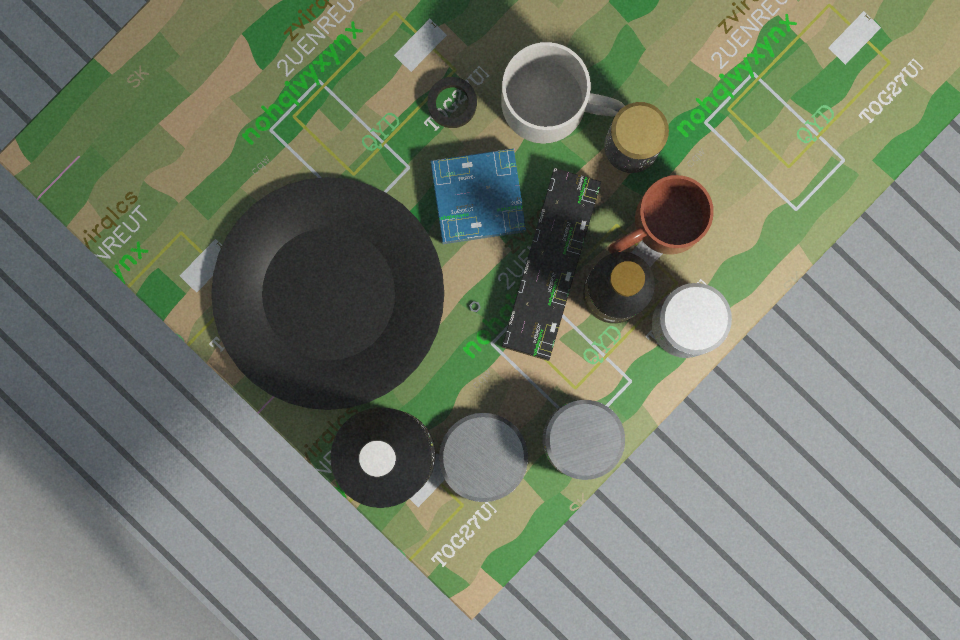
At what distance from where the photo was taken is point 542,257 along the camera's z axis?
2.398 meters

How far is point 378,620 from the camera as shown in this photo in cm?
333.4

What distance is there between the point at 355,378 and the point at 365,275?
0.100m

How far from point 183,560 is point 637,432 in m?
1.081

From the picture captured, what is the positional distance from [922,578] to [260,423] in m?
0.904

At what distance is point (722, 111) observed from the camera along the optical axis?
244.3 cm

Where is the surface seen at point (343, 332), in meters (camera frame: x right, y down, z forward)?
(-0.132, 0.012, 2.429)

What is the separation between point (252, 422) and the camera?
334.6 cm

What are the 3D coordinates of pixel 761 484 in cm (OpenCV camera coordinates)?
(37.4, 21.9, 334.2)

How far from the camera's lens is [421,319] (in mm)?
2422

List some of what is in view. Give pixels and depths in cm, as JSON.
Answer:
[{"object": "can", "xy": [584, 439], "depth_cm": 231.9}, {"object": "mug", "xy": [670, 216], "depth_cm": 243.4}]

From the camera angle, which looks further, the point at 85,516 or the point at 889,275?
the point at 889,275

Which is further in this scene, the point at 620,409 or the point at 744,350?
the point at 744,350

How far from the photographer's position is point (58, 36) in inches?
132.60

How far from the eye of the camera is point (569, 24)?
2.446m

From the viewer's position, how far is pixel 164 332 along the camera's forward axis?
335.1cm

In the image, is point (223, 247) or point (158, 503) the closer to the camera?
point (223, 247)

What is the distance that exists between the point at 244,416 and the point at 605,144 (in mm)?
1068
